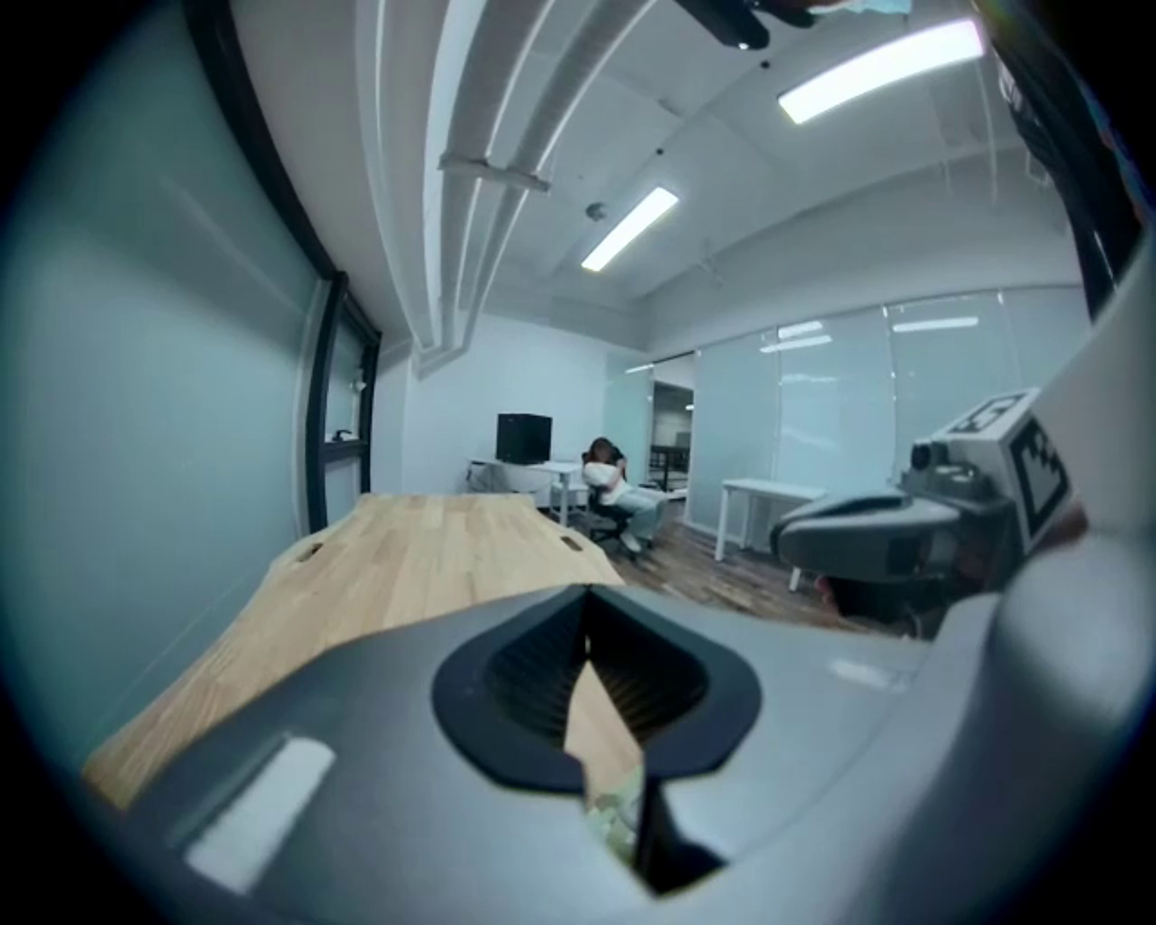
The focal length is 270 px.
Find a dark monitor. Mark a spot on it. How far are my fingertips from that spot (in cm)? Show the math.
Where the fingertips would meet: pixel (599, 577), depth ≈ 11.0 cm
Dark monitor: pixel (524, 434), depth ≈ 265.8 cm
Forward = object depth − fingertip depth = 265.8 − 11.0 = 254.8 cm
Right of the fingertips ≈ -56.2 cm
Down from the fingertips ≈ -22.7 cm
Distance = √(forward² + right² + down²) = √(254.8² + (-56.2)² + (-22.7)²) = 261.9 cm
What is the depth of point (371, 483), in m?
1.921
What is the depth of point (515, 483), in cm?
330.9
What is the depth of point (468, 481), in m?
3.010
